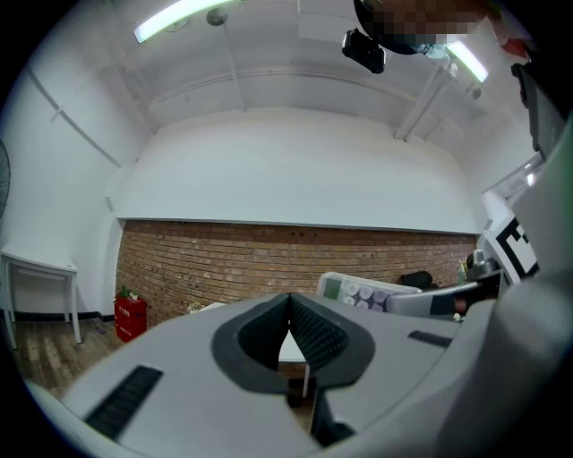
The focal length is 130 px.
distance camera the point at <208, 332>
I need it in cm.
4.7
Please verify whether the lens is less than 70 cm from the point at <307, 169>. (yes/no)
no
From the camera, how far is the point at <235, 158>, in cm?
118.6
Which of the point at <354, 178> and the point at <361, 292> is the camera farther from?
point at <354, 178>
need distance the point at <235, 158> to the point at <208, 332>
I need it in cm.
143.1
